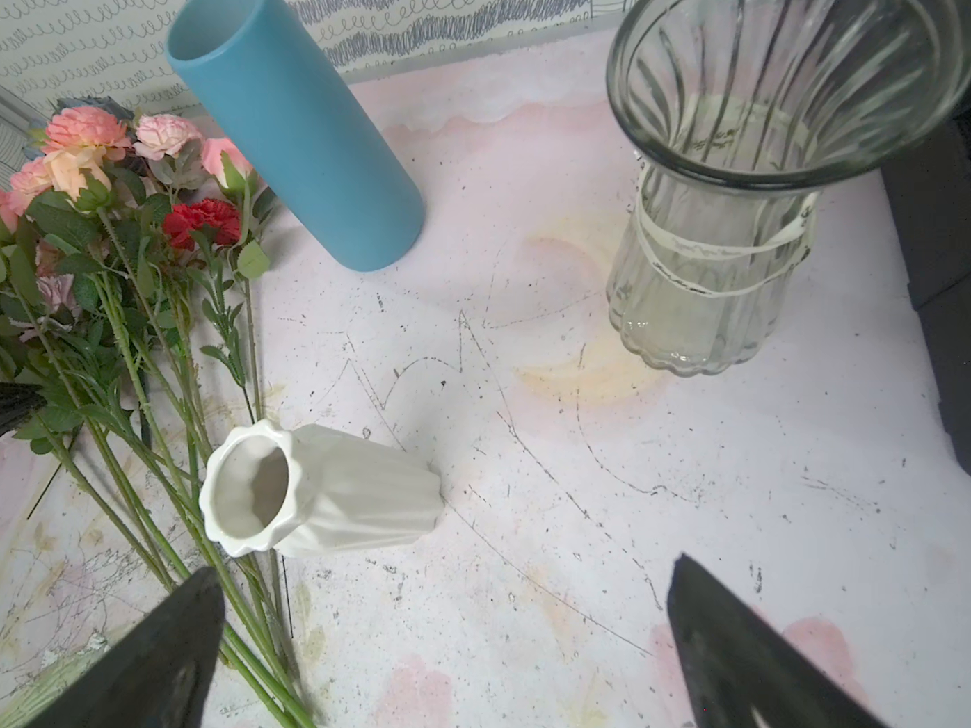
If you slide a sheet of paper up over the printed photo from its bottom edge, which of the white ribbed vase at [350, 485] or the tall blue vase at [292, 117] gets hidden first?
the white ribbed vase
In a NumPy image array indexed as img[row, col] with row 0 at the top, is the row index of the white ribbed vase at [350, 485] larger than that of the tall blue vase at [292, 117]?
yes
